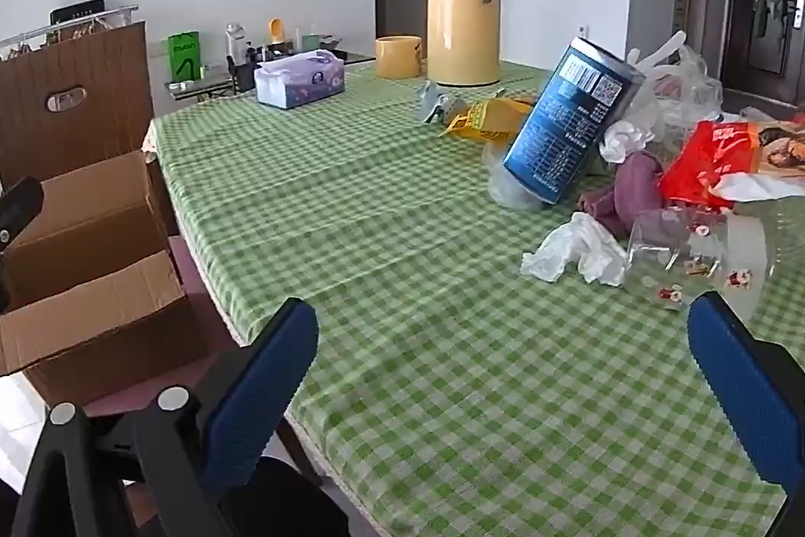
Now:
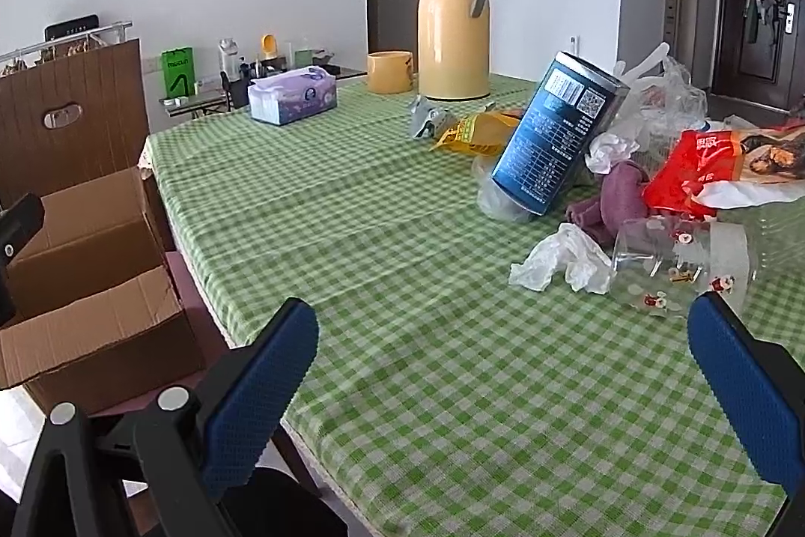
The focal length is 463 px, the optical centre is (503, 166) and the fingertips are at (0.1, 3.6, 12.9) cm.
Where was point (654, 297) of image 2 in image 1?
[669, 290]
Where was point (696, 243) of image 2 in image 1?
[712, 236]
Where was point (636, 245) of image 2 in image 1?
[651, 236]
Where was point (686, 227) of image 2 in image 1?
[703, 219]
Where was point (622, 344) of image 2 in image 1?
[636, 337]
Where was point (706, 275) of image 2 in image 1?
[722, 269]
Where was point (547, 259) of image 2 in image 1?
[559, 249]
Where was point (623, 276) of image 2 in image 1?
[637, 268]
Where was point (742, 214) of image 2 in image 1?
[759, 207]
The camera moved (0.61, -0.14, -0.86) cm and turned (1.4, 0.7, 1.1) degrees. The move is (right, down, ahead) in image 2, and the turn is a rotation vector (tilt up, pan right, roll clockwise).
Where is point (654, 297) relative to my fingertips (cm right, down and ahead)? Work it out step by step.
Match in image 1: (669, 290)
Lens distortion: too large to triangulate
Depth by eye: about 28.4 cm
Right of the camera: about 9.9 cm
Down from the camera: about 8.7 cm
From the fingertips = (right, down, depth) - fingertips = (9.9, 8.7, 28.4) - (0.1, 3.6, 12.9) = (9.8, 5.1, 15.5) cm
Between the fingers? no
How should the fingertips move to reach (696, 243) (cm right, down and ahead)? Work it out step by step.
Match in image 1: (712, 236)
Lens distortion: too large to triangulate
Depth by eye: about 27.8 cm
Right of the camera: about 12.5 cm
Down from the camera: about 5.0 cm
From the fingertips = (right, down, depth) - fingertips = (12.5, 5.0, 27.8) - (0.1, 3.6, 12.9) = (12.4, 1.4, 14.9) cm
Between the fingers? no
